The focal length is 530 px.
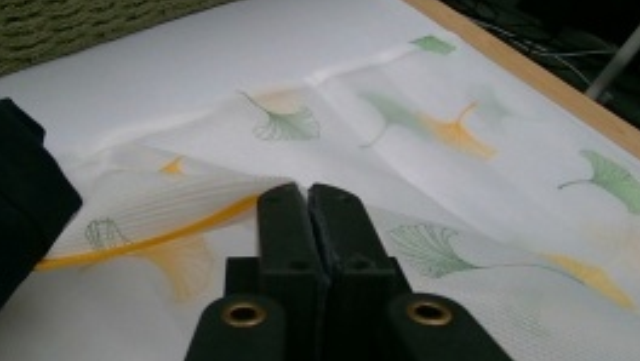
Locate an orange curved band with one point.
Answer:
(149, 241)

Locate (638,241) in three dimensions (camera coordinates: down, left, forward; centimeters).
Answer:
(3.7, -19.0, 33.8)

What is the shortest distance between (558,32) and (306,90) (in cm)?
194.2

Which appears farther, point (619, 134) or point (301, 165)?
point (619, 134)

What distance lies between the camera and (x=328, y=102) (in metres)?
0.352

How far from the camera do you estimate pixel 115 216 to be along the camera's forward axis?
239mm

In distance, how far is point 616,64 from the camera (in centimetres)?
156.9

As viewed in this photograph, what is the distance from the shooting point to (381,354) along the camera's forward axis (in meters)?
0.075

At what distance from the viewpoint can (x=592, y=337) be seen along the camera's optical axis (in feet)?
0.900

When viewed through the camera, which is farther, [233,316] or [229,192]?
[229,192]

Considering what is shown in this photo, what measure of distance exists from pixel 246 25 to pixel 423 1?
19.7 centimetres

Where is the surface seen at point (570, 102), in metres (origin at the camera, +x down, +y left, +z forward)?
(-0.064, -0.206, 0.462)

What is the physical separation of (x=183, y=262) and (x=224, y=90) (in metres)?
0.142

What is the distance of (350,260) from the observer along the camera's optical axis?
0.084 m

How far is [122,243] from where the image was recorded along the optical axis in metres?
0.231

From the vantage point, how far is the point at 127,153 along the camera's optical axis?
272 millimetres

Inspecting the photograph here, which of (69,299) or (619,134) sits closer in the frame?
(69,299)

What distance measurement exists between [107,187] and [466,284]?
0.186 meters
